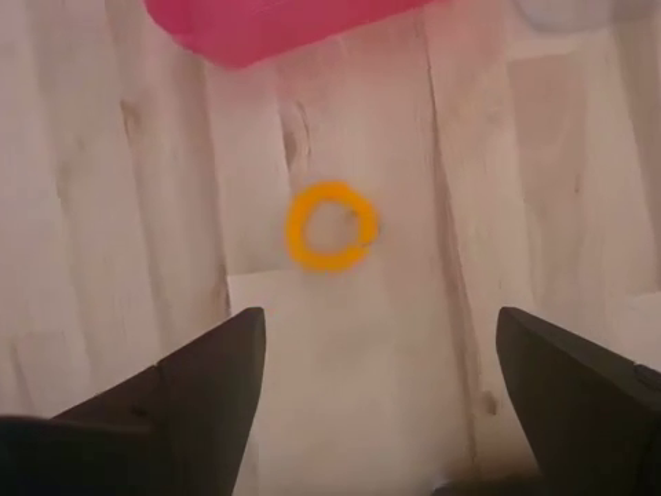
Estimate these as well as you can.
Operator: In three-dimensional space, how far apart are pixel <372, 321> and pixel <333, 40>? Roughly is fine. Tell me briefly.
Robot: Roughly 17 cm in a straight line.
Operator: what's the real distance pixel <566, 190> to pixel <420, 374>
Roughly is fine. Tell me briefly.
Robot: The distance is about 14 cm.
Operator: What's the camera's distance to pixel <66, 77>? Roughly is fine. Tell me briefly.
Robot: 27 cm, roughly.
